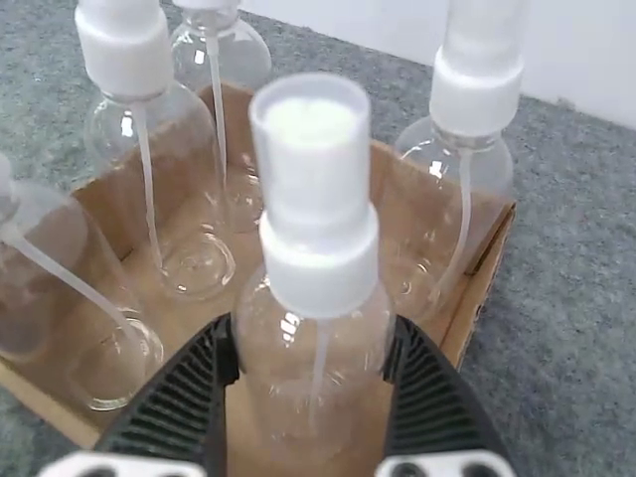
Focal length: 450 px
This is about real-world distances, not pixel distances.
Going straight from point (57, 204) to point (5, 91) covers 0.234 meters.
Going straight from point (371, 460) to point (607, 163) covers 0.248 meters.
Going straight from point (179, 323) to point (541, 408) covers 0.163 meters.
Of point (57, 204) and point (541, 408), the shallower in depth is point (57, 204).
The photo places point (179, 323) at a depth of 0.201 meters.
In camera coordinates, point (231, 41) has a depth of 0.168 meters.
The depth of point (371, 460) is 0.173 meters.
